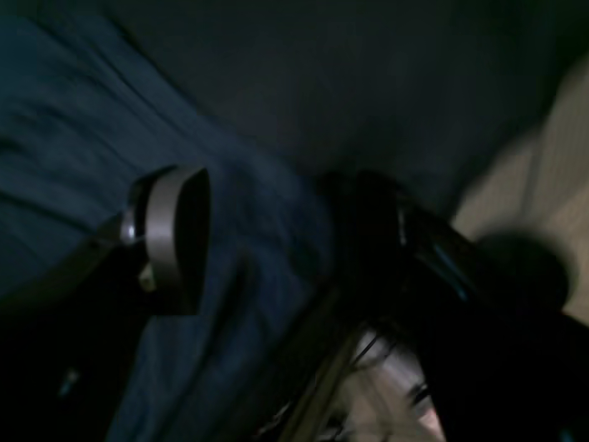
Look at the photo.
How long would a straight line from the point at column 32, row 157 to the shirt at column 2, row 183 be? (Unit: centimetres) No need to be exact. 4 cm
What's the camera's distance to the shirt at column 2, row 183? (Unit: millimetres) 248 mm
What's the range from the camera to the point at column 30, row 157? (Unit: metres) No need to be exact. 0.24 m
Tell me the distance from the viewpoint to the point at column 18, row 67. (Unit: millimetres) 226 mm
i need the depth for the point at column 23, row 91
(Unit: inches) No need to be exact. 9 in
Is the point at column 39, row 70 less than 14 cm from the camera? no
